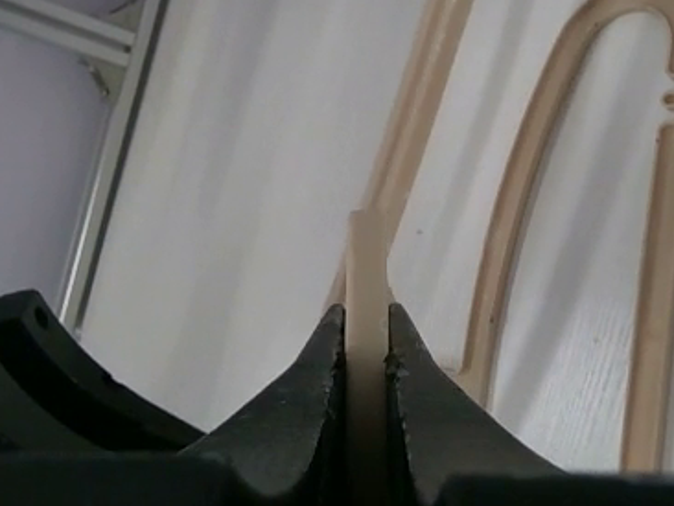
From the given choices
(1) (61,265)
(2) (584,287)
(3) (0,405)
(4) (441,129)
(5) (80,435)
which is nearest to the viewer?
(3) (0,405)

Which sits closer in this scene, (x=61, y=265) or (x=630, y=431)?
(x=630, y=431)

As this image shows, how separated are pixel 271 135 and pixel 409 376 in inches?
18.93

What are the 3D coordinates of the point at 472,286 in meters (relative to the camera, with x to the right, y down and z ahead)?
(0.074, 0.018, 0.392)

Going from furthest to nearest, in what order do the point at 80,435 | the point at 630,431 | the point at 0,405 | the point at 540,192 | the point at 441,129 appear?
the point at 441,129 > the point at 540,192 > the point at 630,431 > the point at 80,435 > the point at 0,405

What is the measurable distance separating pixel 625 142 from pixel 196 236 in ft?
1.30

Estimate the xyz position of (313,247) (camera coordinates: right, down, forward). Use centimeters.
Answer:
(-1.5, -0.4, 50.3)

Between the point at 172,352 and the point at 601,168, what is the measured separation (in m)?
0.41

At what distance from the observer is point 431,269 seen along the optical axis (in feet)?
1.37

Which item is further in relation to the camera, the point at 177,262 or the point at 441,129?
the point at 177,262

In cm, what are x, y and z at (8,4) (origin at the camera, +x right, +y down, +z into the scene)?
(-30.7, -23.3, 68.3)

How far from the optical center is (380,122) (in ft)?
1.55

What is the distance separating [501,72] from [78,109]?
1.752ft

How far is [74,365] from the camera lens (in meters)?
0.24

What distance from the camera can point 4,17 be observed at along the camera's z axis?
0.68m

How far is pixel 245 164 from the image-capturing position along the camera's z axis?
58.9 cm

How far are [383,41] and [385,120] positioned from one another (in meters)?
0.06

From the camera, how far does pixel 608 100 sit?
1.132ft

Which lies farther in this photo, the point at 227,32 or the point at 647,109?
the point at 227,32

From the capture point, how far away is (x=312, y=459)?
0.08 meters

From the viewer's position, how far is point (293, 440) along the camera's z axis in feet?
0.27

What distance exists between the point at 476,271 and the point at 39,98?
1.826ft

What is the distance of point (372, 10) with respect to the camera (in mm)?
498
